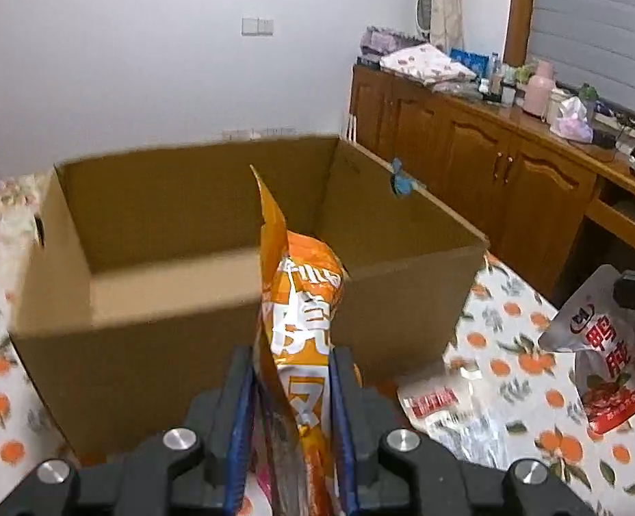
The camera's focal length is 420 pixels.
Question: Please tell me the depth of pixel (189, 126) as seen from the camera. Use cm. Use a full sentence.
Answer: In camera coordinates, pixel (189, 126) has a depth of 200.4 cm.

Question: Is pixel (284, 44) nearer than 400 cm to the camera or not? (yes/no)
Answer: Yes.

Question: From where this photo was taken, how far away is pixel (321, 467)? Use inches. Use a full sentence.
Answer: Looking through the camera, pixel (321, 467) is about 3.6 in away.

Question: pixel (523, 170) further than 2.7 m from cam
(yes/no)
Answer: No.

